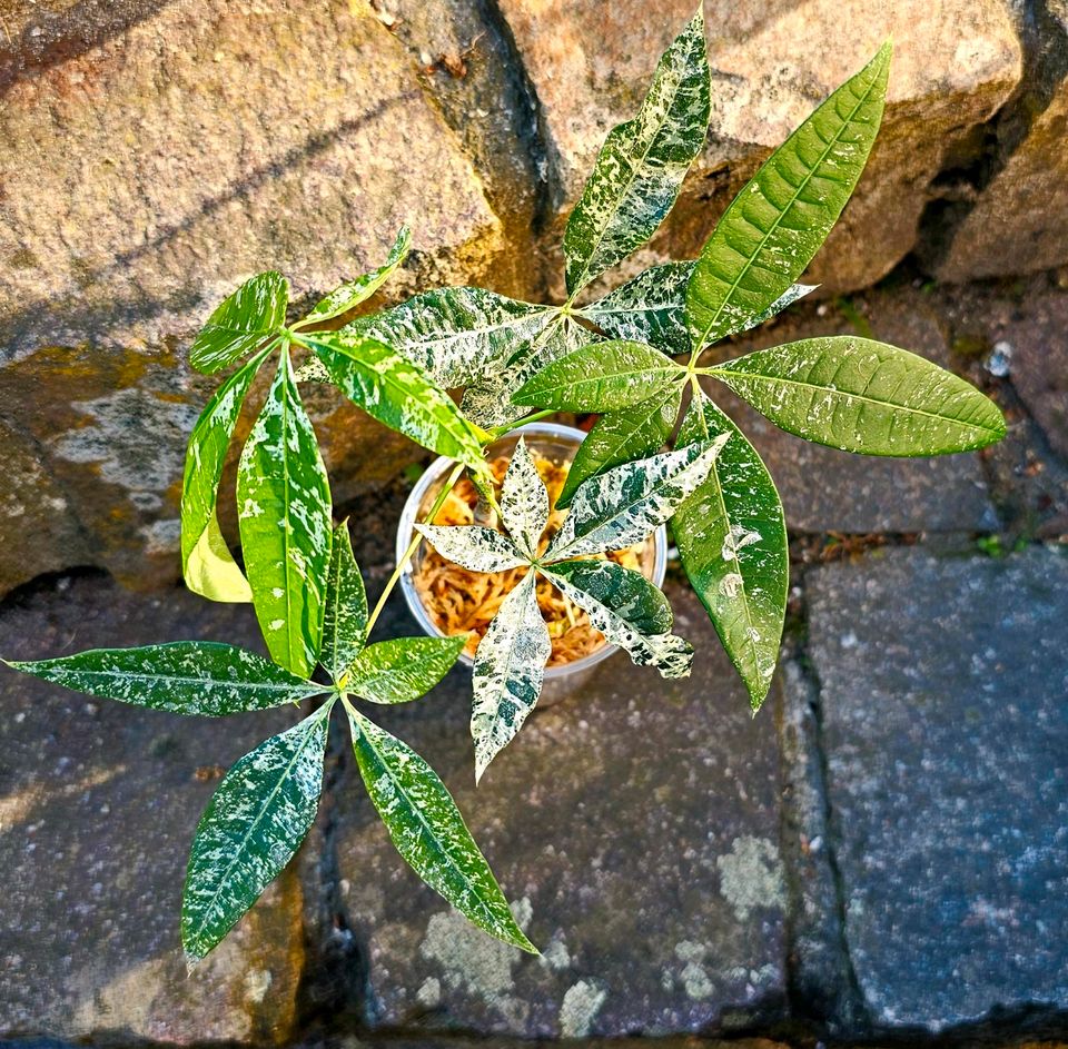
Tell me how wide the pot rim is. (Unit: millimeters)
About 90 millimetres.
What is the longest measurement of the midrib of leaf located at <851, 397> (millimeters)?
About 78 millimetres.
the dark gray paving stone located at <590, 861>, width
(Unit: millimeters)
About 171 millimetres.
